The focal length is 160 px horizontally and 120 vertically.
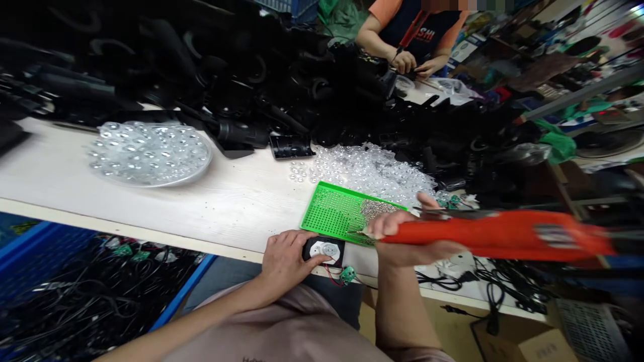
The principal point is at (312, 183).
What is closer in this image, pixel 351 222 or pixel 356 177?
pixel 351 222

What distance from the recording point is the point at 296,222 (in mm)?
361

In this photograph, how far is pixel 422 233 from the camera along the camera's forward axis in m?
0.176

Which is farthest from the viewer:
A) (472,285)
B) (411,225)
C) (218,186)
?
(472,285)

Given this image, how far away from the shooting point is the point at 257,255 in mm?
306

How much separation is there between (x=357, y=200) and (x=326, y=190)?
8.9 centimetres

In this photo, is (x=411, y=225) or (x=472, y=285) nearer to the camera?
(x=411, y=225)

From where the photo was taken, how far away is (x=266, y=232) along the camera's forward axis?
0.333 m

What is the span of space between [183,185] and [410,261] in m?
0.421

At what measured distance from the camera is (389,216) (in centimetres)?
21.4

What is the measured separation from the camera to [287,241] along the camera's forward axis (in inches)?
11.52

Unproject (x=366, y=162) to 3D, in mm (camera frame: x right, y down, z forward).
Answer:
(139, -71, 412)

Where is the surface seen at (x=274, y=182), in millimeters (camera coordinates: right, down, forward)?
(-92, -1, 387)

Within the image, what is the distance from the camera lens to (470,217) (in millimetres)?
145

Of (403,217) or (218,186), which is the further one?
(218,186)

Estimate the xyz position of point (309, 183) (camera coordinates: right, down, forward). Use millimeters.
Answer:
(-9, 2, 407)

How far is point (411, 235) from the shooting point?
0.604 ft

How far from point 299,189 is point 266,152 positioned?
0.512ft

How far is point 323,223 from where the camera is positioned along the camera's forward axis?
1.185 feet

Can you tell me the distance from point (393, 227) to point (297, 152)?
13.32 inches

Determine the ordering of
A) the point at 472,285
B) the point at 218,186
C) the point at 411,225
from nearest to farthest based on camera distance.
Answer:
the point at 411,225, the point at 218,186, the point at 472,285

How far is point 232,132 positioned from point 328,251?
1.210 feet

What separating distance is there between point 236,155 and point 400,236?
0.375m
